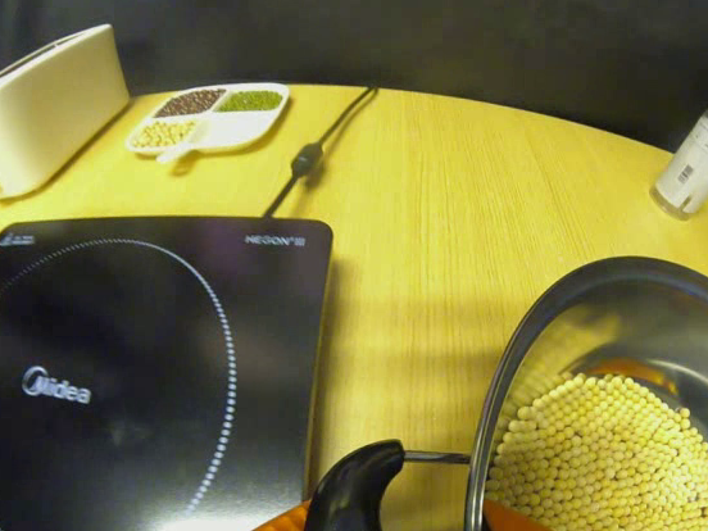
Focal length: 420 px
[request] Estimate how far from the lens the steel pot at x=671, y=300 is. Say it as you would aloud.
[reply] Six inches.
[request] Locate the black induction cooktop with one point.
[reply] x=118, y=390
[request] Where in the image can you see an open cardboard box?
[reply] Not found.
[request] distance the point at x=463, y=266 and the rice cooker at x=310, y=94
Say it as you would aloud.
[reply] Not in the image.
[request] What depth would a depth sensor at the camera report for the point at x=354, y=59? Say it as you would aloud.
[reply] Seventeen inches.
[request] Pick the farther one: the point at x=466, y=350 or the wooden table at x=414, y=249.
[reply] The wooden table at x=414, y=249.
